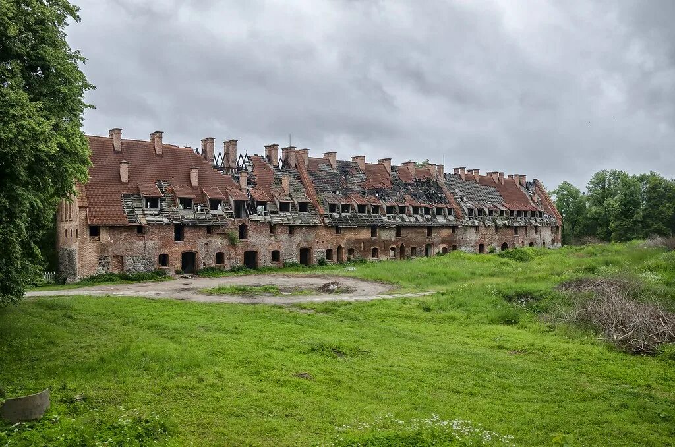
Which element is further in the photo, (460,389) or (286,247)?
(286,247)

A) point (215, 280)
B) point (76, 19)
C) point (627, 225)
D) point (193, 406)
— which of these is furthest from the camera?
point (627, 225)

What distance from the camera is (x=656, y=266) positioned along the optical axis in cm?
2988

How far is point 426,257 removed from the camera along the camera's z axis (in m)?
50.5

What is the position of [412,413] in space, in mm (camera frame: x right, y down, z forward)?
(1744, 4417, 12320)

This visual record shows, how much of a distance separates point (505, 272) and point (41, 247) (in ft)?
114

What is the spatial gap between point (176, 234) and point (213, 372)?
89.0 ft

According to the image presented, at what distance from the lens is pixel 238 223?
42.9 metres

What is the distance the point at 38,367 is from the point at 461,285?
2354 centimetres

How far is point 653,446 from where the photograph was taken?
11.0 meters

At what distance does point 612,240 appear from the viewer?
73750 mm

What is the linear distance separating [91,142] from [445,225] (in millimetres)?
35502

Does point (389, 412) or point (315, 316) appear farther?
point (315, 316)

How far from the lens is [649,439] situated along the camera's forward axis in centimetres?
1132

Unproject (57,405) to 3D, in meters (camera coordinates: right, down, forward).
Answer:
(-6.30, 4.08, 11.88)

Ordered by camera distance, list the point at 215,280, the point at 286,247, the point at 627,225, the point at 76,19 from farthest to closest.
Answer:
the point at 627,225 → the point at 286,247 → the point at 215,280 → the point at 76,19

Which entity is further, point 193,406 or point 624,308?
point 624,308

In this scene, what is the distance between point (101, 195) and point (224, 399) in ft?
95.6

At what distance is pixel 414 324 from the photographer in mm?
22141

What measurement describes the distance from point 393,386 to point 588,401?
197 inches

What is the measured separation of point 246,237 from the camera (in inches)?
1705

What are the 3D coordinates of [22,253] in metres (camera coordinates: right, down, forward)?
(-10.10, 0.96, 16.97)

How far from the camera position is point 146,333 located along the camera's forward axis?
61.6ft
